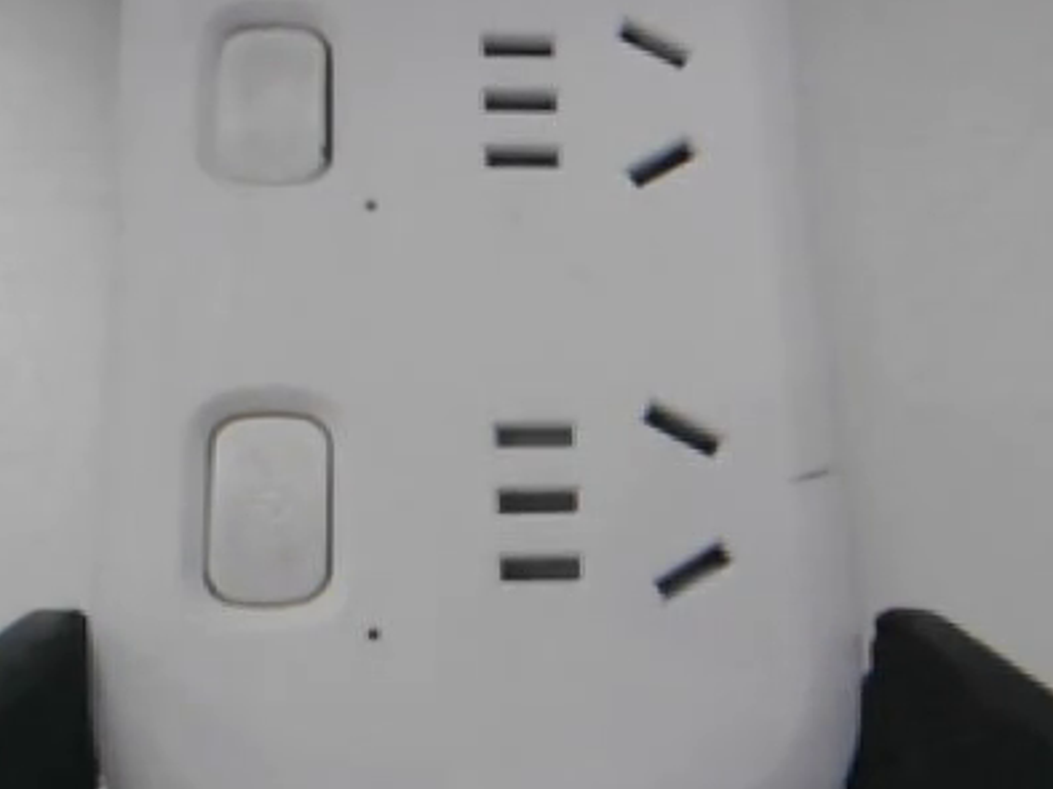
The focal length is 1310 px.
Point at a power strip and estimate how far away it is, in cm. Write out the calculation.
Pixel: (474, 562)
Edge pixels: (116, 351), (816, 351)
Apparent size = 816 - 116 = 700 px
Real size ~ 6.9 cm
Distance from the camera = focal length * real size / apparent size = 1310 * 6.9 / 700 = 12.9 cm
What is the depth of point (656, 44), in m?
0.14
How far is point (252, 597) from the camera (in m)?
0.12
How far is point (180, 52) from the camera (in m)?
0.14
